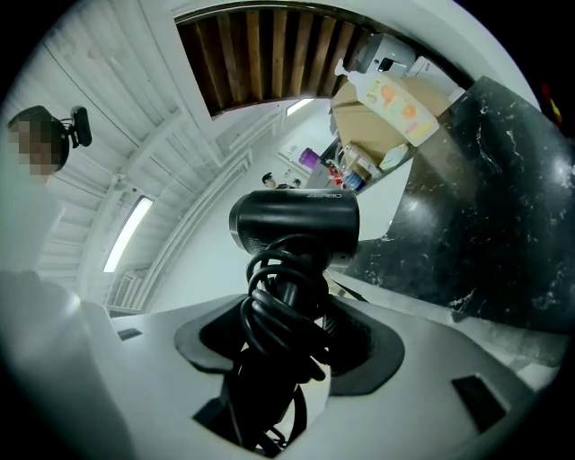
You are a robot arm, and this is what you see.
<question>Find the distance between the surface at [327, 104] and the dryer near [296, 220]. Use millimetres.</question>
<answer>4978</answer>
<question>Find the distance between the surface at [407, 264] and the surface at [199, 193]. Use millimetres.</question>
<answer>3045</answer>
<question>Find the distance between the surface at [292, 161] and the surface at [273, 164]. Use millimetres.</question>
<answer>446</answer>
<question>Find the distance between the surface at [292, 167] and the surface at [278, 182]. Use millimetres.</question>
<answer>505</answer>
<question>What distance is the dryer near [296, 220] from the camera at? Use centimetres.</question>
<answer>11.2</answer>
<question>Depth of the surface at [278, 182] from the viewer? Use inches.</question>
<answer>110.7</answer>
